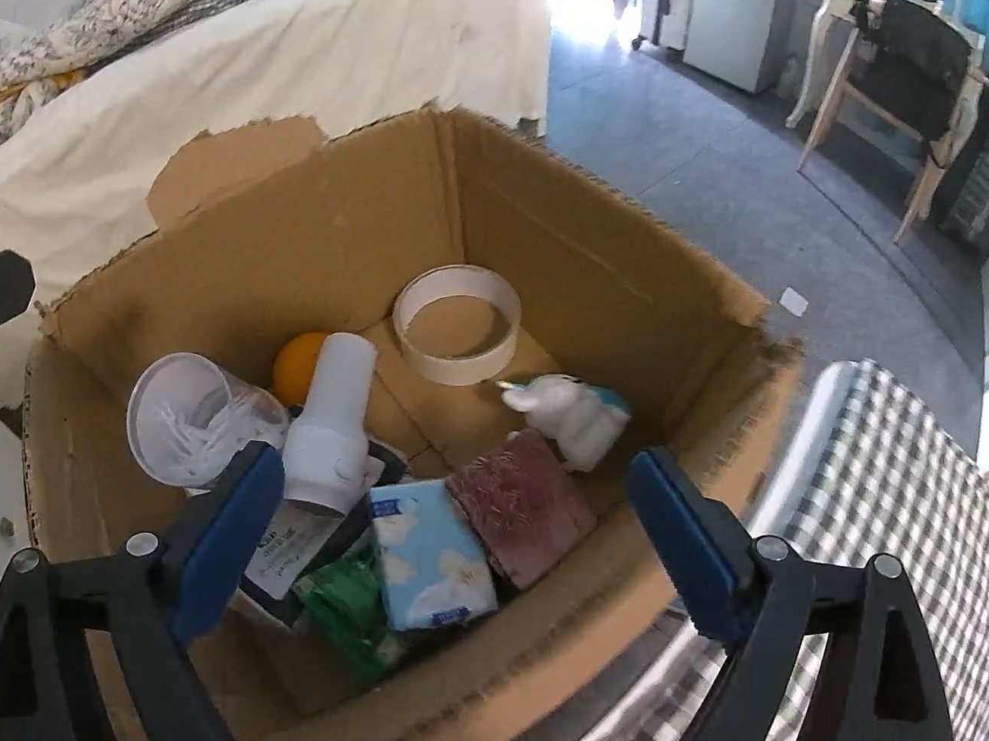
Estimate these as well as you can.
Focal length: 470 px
Quick one: the green packet or the open cardboard box, which is farther out from the camera? The open cardboard box
What's the distance between the white bottle at (333, 424) and the tape roll at (458, 366)? Round it. 4 inches
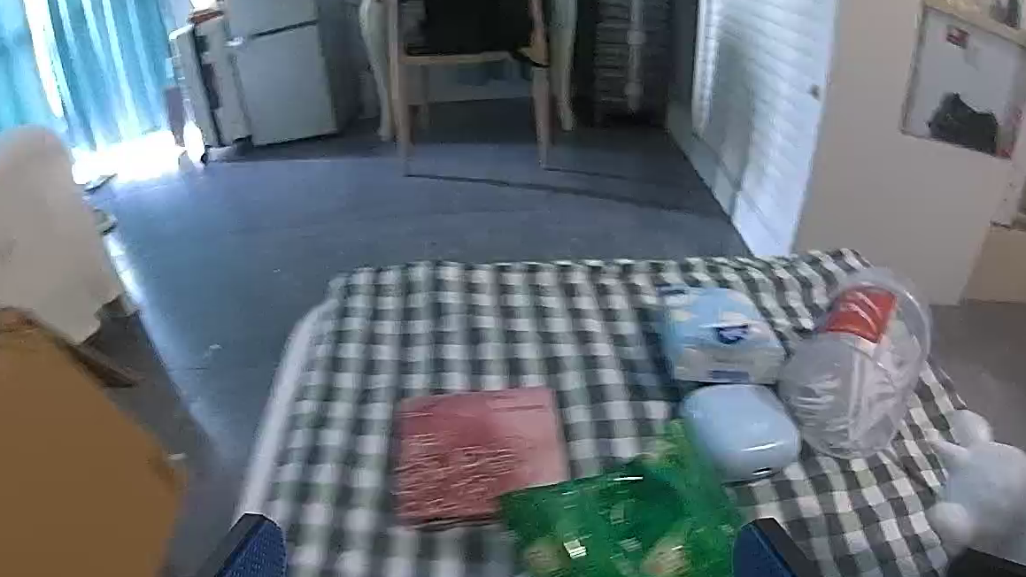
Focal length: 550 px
Quick one: the green packet or the small fridge, which is farther out from the camera? The small fridge
What's the distance between the pale blue case at (742, 433) and the green packet at (618, 565)? Round it. 3 inches
